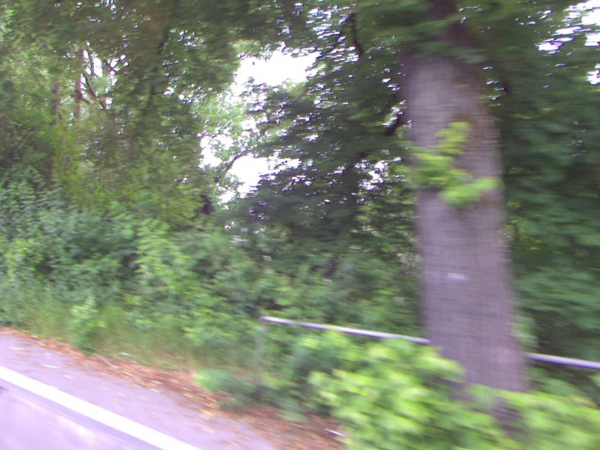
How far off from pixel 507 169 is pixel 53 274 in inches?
218

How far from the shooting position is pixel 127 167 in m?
7.32

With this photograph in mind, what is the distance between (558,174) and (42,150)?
846cm

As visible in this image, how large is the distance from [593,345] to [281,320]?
2.80 metres

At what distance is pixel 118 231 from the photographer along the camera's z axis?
6493 mm

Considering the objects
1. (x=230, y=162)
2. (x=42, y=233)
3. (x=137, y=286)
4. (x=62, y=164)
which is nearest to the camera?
(x=137, y=286)

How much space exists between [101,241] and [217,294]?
7.10ft

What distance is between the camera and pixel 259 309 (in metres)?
5.05

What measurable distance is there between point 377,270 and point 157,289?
253 centimetres

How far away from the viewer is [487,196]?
3.40m

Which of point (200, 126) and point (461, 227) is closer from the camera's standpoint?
point (461, 227)

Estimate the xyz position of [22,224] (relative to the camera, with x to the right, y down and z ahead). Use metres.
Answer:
(-4.20, -0.01, 6.80)

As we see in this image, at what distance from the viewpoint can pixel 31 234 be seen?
6408 millimetres

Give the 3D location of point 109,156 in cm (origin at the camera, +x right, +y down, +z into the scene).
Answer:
(-330, -114, 799)

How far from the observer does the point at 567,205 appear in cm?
448

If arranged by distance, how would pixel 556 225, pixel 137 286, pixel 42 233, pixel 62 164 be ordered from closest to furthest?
pixel 556 225 < pixel 137 286 < pixel 42 233 < pixel 62 164

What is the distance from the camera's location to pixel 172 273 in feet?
17.4

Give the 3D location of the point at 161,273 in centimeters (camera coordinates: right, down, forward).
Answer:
(-147, 50, 493)

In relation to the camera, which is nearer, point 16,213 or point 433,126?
point 433,126

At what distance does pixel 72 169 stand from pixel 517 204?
368 inches

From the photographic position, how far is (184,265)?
4.98 m

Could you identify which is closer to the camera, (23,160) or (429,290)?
(429,290)

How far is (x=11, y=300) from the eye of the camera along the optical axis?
5456 mm
